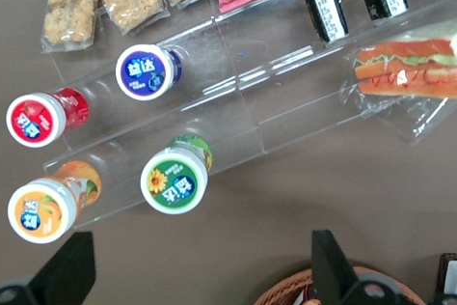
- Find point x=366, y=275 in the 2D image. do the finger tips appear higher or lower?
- In the 2D image, the finger tips appear higher than point x=366, y=275.
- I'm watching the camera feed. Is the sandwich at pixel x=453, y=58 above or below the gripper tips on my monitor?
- In the camera image, the sandwich at pixel x=453, y=58 is above the gripper tips.
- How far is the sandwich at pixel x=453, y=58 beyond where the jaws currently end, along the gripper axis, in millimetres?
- Estimated 121 mm.
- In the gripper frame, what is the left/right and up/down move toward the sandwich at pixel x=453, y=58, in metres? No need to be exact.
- It's 0.17 m right and 0.07 m up in the gripper's frame.
